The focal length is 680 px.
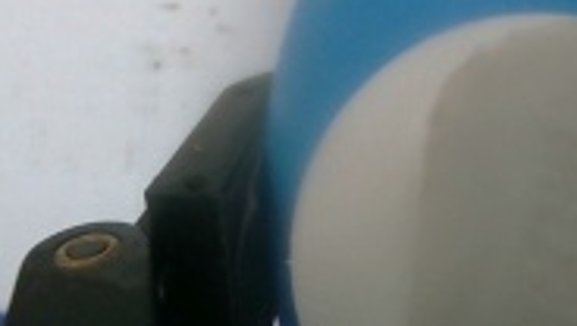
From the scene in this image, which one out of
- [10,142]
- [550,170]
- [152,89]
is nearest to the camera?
[550,170]

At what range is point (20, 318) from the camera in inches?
2.72

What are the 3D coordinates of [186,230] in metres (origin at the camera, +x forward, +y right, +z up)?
(0.077, -0.010, -0.007)

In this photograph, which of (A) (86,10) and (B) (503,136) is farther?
(A) (86,10)

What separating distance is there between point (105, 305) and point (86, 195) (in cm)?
33.7

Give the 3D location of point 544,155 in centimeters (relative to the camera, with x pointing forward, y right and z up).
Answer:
(5.9, 2.3, 0.1)

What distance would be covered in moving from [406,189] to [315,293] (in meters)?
0.014

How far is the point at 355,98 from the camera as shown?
6.5cm

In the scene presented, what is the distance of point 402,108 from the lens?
2.42 inches

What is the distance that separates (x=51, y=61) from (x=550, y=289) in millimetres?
364

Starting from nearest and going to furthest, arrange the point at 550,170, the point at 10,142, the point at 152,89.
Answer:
1. the point at 550,170
2. the point at 152,89
3. the point at 10,142

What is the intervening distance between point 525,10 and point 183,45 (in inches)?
12.58

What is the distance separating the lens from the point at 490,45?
5.9cm

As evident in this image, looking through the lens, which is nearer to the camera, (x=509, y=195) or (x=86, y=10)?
(x=509, y=195)

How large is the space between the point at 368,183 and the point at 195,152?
29mm

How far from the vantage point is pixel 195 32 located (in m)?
0.364

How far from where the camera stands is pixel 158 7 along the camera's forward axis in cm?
36.7

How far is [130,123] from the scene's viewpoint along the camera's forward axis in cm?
38.2

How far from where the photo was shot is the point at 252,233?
0.275ft

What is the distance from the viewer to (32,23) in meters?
0.386

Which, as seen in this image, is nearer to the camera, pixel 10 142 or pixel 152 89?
pixel 152 89

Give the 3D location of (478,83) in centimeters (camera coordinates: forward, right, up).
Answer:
(5.9, 1.7, 0.7)

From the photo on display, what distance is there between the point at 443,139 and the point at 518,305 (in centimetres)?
1.7
